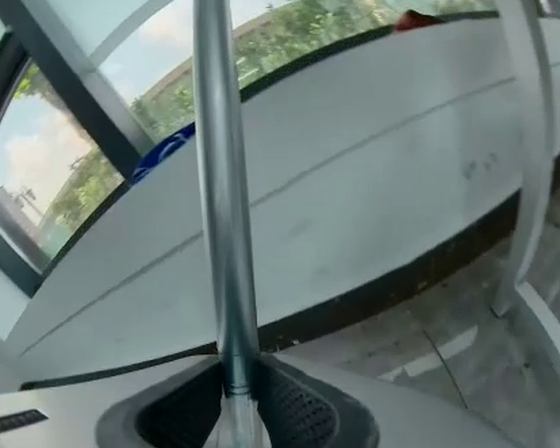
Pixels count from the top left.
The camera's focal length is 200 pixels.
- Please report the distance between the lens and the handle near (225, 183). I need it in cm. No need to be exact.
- 8cm
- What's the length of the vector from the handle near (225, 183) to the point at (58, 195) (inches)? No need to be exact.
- 33in
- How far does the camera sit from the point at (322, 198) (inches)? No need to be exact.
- 10in
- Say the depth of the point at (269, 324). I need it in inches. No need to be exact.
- 13in
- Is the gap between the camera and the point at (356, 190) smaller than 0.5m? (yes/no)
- yes
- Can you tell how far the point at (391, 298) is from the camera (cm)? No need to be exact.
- 33cm
